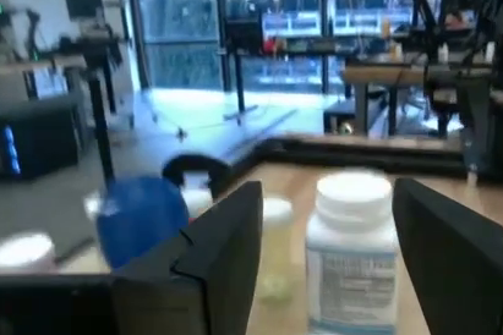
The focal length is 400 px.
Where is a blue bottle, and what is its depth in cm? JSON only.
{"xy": [143, 212], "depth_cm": 16.8}
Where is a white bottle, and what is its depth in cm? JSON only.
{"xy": [353, 235], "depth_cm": 19.7}
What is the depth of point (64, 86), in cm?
326.2
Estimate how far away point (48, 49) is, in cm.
323.6
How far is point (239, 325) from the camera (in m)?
0.082
